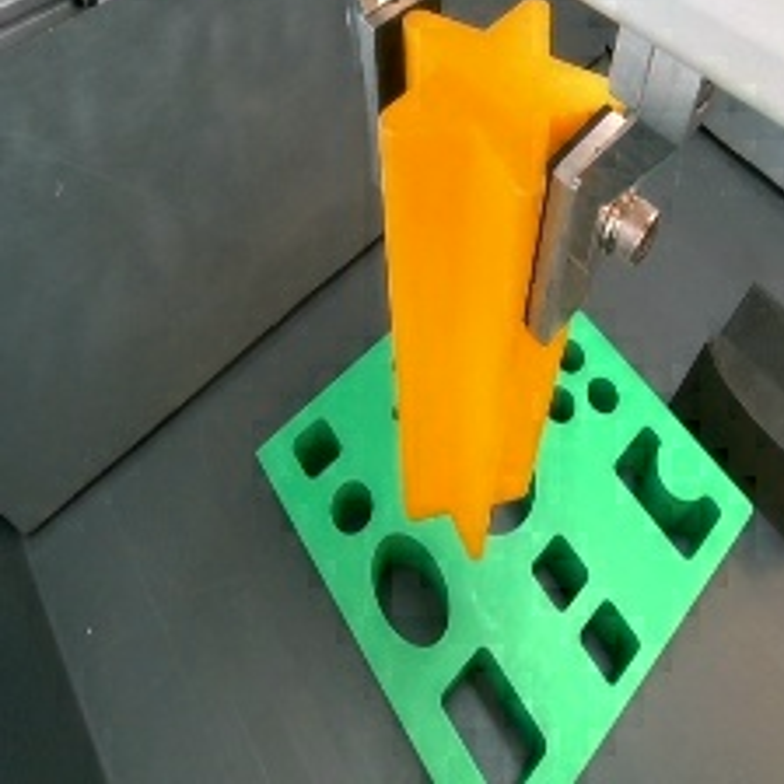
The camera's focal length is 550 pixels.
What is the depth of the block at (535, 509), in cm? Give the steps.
True span ≈ 22.9 cm
Edge pixels: (366, 657), (660, 402)
Span in the image = √((660 − 366)² + (657 − 402)²) = 389 px
Depth = focal length × true span / span in the image = 550 × 22.9 / 389 = 32.4 cm
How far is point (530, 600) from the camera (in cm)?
32.3
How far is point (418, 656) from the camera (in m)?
0.309
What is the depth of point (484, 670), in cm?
34.4
